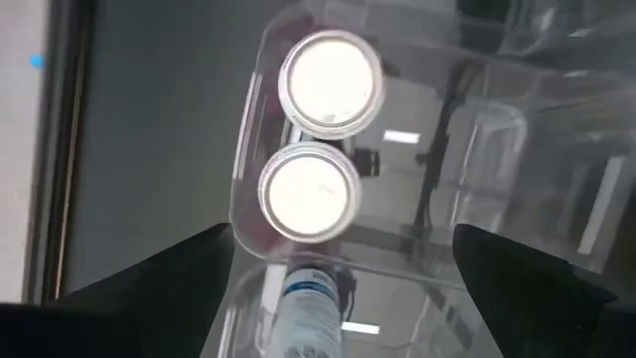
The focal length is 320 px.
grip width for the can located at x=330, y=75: 6.0 centimeters
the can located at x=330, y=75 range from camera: 18.2 centimeters
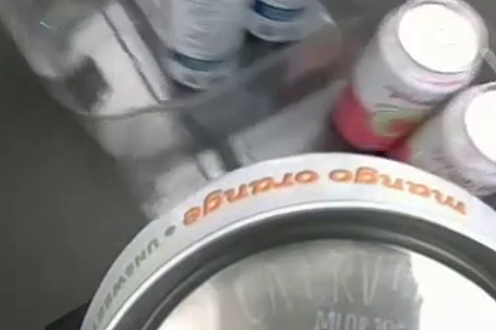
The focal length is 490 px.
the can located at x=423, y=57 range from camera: 30.0 centimeters
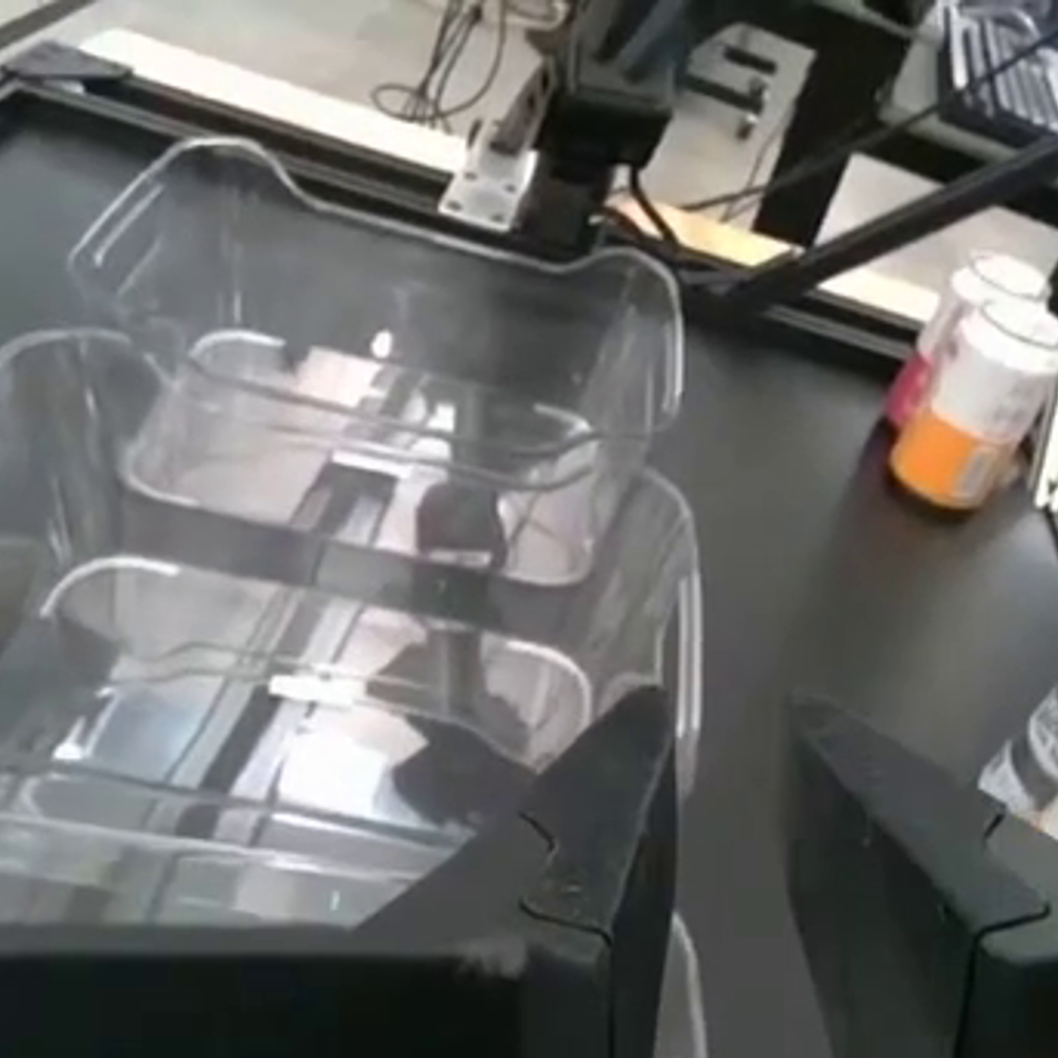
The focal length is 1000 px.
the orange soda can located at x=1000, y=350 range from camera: 57.0 centimeters
